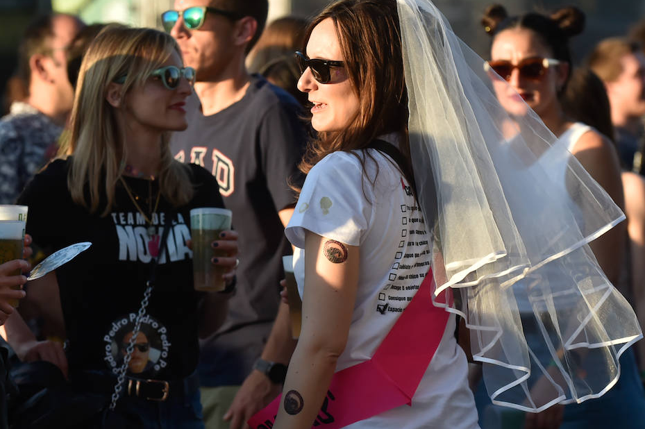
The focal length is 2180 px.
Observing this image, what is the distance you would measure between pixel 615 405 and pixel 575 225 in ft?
7.31

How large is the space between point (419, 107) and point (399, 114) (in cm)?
15

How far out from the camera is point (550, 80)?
8514mm

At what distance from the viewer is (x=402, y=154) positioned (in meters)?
5.47

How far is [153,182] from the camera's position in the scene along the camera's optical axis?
7386mm

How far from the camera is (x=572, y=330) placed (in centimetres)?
580

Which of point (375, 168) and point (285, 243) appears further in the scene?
point (285, 243)

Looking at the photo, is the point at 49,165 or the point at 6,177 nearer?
the point at 49,165

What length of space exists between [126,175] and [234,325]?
4.76ft

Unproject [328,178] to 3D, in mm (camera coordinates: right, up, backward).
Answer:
(13, 86, -5232)

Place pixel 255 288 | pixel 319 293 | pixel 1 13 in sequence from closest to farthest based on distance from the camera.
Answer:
pixel 319 293
pixel 255 288
pixel 1 13

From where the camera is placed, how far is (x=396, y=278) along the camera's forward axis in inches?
211

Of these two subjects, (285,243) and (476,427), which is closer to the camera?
(476,427)

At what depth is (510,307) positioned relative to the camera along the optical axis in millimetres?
5543

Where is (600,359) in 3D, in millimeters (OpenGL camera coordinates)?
(790, -413, -6201)

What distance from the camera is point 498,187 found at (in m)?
5.53

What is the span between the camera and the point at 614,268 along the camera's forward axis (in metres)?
8.13

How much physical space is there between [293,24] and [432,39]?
5.90 meters

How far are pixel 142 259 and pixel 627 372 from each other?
2035mm

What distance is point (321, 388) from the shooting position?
516 centimetres

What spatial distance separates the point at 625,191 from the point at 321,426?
13.5ft

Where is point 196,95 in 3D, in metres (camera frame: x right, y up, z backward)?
(-0.54, 0.51, -9.32)

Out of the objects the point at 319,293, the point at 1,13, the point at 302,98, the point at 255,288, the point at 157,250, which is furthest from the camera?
the point at 1,13
